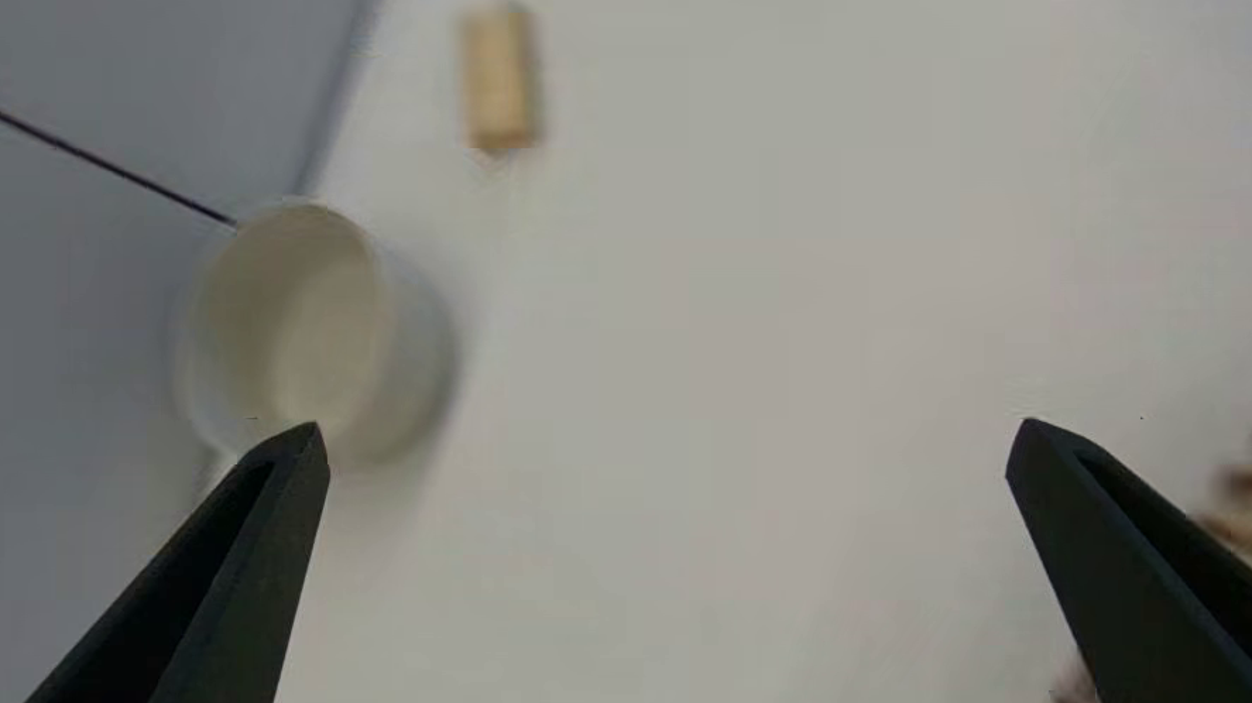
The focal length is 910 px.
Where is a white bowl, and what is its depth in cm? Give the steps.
Pixel: (312, 325)
Endpoints: (204, 267), (407, 442)
Apparent span = sqrt((407 - 204)**2 + (442 - 267)**2) = 268 px
True span ~ 11.5 cm
Distance from the camera = focal length * true span / apparent span = 910 * 11.5 / 268 = 39.0 cm
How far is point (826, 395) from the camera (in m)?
0.341
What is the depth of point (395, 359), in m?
0.368
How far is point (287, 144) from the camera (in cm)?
43.4
